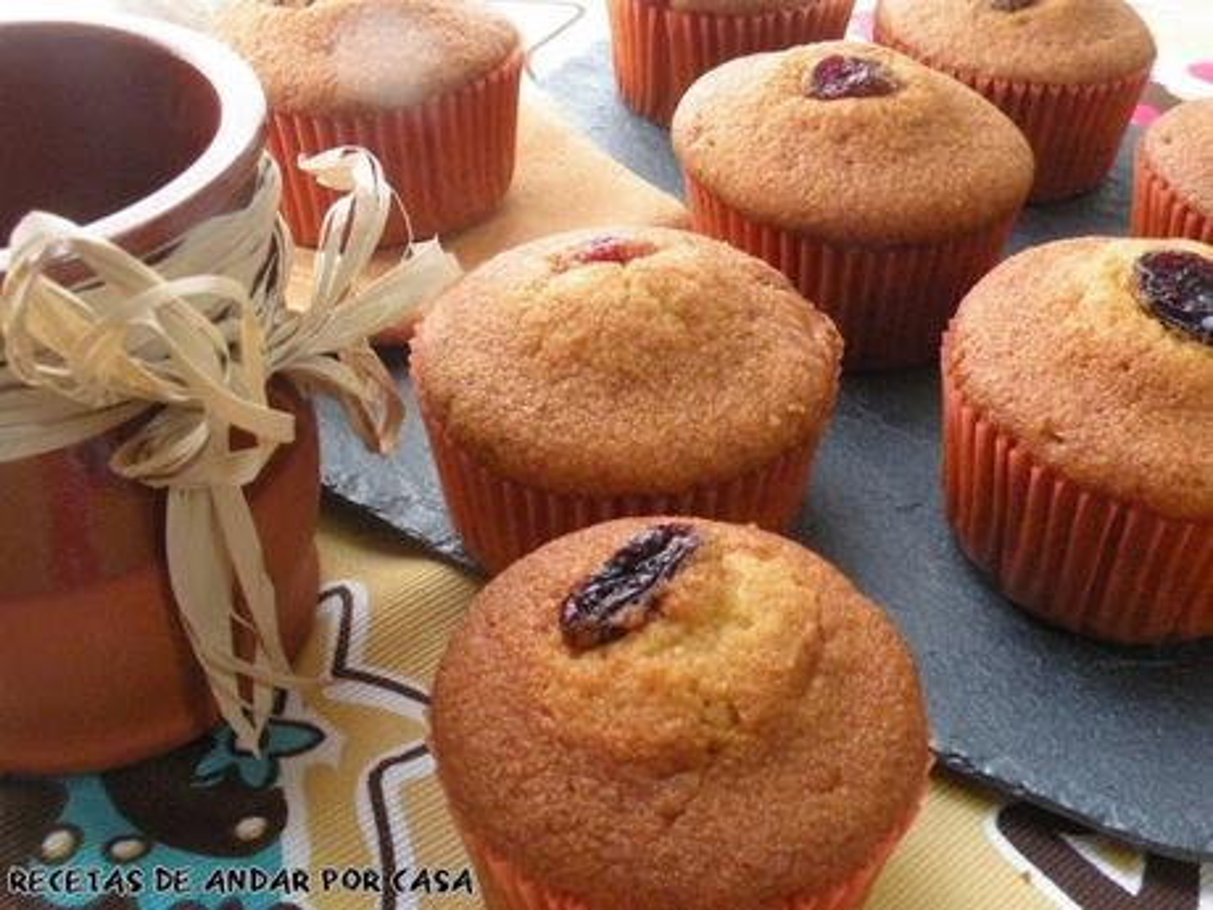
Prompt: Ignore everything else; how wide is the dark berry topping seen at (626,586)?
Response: 10 millimeters

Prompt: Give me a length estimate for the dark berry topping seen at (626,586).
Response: 24 millimeters

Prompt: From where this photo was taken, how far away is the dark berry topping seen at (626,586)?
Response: 297 millimeters

